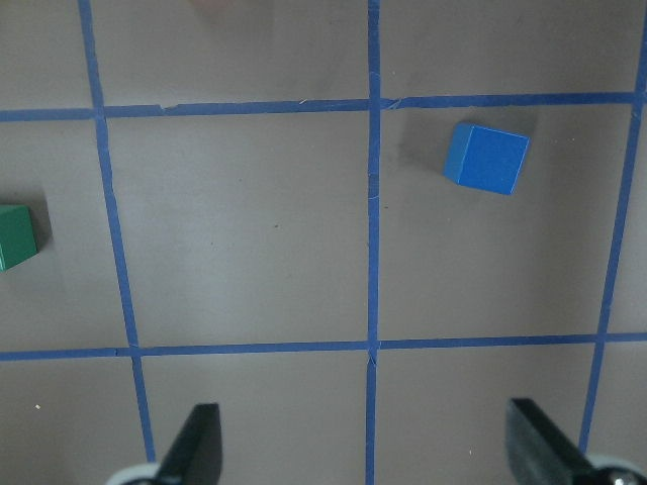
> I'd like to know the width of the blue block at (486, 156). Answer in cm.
6
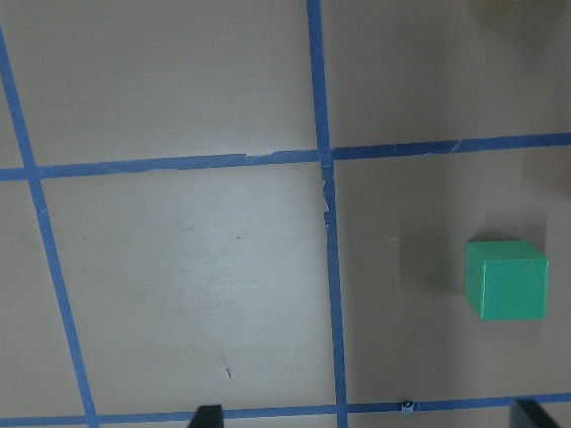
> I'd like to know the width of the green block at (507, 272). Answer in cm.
6
